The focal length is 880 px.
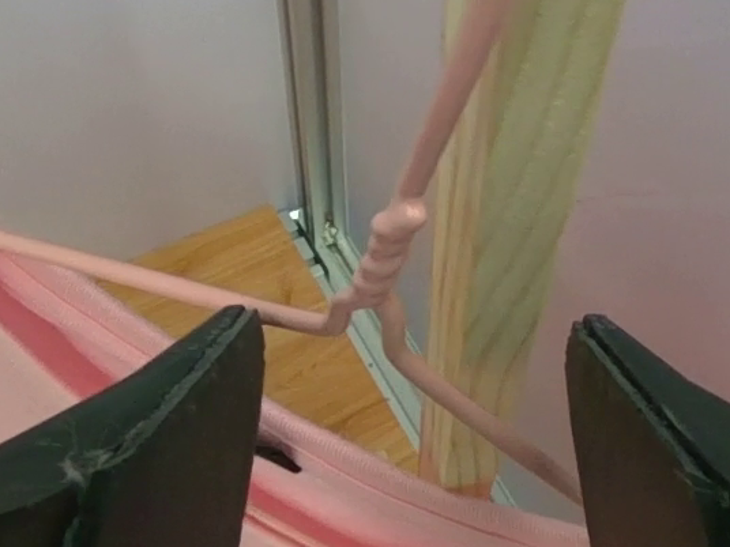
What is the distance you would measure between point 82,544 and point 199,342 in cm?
5.6

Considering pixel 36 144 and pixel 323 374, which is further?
pixel 323 374

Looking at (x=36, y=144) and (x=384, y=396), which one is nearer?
(x=36, y=144)

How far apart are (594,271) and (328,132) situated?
31.5 centimetres

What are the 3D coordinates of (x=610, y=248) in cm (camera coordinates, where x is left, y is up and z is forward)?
(-10.1, 1.0, 35.3)

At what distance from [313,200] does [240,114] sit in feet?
0.380

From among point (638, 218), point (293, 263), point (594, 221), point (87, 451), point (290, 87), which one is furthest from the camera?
point (293, 263)

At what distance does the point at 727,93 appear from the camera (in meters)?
0.254

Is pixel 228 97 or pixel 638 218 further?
pixel 228 97

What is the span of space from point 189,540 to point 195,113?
519mm

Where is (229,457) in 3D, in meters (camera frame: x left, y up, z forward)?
(0.019, -0.025, 0.125)

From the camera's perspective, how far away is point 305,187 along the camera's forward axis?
705mm

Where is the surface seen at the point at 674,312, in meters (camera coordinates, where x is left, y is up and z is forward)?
(-0.119, -0.015, 0.330)

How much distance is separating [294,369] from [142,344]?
439 mm

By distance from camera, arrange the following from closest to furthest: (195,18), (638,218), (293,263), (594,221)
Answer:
(638,218) → (594,221) → (195,18) → (293,263)

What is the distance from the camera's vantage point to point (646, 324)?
354 mm

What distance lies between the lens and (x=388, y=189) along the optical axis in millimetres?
602

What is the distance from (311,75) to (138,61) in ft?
0.378

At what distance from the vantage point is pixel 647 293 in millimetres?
343

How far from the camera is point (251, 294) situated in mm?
675

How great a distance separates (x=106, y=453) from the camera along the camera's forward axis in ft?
0.289

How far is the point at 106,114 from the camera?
561 millimetres

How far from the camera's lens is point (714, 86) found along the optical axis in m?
0.258
